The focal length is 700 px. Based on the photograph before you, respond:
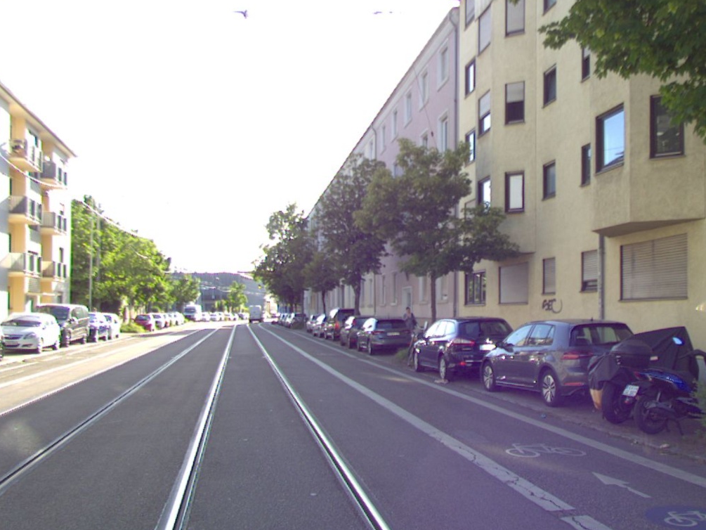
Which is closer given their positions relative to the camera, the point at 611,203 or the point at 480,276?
the point at 611,203

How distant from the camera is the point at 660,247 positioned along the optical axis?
14590 mm

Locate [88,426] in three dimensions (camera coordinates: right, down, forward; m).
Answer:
(-3.66, 2.19, 9.92)

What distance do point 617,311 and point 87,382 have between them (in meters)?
12.4

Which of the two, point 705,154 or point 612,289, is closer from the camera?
point 705,154

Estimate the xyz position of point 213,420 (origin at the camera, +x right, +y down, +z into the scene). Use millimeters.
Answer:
(-2005, 2200, 10220)

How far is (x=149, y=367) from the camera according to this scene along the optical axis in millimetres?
21541

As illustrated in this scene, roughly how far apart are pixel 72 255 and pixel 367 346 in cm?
3443

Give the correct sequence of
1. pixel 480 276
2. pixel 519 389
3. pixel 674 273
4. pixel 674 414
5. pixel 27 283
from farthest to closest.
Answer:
1. pixel 27 283
2. pixel 480 276
3. pixel 674 273
4. pixel 519 389
5. pixel 674 414

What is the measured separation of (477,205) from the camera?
23.2m

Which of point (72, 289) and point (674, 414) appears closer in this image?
point (674, 414)

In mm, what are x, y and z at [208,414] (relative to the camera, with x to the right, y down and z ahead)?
(-2215, 2250, 10913)

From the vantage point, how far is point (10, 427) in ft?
32.1

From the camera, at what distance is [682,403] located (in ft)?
28.0

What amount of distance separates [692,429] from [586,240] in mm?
9144

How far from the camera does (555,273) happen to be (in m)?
19.4

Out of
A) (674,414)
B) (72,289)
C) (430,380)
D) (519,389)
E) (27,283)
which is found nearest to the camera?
(674,414)

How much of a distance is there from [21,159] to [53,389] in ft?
81.4

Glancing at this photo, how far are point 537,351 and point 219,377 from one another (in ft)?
28.5

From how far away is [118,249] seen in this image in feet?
206

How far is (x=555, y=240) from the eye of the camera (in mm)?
19466

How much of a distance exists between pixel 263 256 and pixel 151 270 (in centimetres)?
2472

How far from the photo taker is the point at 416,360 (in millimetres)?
18945
